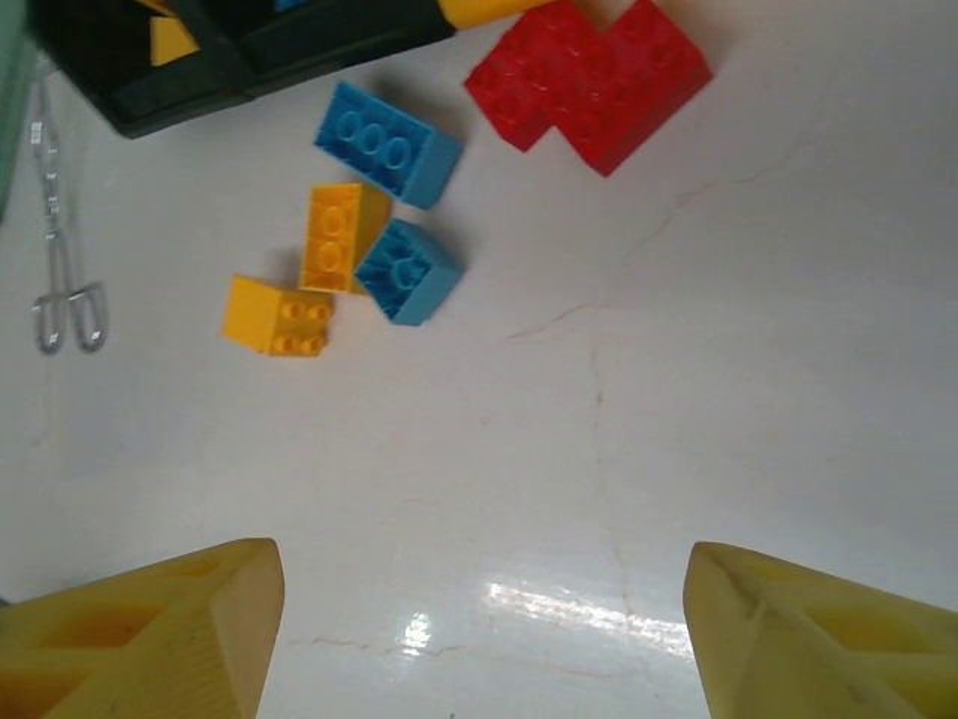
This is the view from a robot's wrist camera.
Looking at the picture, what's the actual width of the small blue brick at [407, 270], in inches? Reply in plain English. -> The small blue brick at [407, 270] is roughly 1.5 inches across.
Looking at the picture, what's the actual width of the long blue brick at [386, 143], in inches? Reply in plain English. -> The long blue brick at [386, 143] is roughly 1.2 inches across.
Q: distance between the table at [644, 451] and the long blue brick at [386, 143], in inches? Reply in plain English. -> As the crow flies, the table at [644, 451] to the long blue brick at [386, 143] is 6.4 inches.
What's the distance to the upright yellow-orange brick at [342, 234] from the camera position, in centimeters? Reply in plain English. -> From the viewpoint of this photo, the upright yellow-orange brick at [342, 234] is 26.2 centimeters away.
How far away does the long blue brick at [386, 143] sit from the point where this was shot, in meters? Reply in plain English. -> The long blue brick at [386, 143] appears at a camera distance of 0.247 meters.
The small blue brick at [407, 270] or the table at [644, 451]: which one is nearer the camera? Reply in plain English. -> Comparing the small blue brick at [407, 270] and the table at [644, 451], the smaller distance from the camera belongs to the table.
